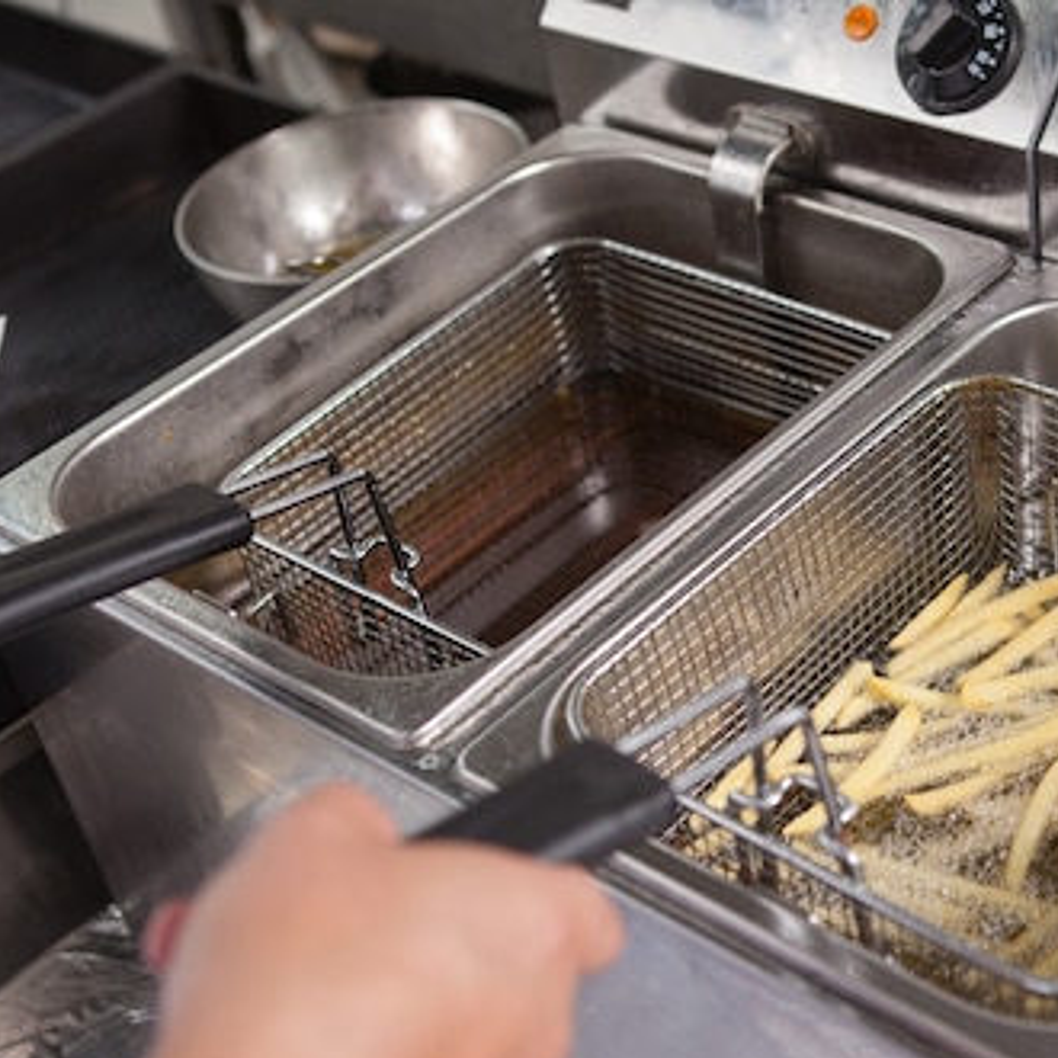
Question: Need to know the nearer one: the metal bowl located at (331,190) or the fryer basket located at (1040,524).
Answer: The fryer basket

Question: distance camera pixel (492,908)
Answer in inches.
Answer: 25.8 in

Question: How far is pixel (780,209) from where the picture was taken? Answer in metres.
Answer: 0.997 m

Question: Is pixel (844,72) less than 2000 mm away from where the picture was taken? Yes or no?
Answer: Yes

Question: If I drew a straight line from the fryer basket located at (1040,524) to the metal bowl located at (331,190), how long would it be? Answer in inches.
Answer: 13.3 in

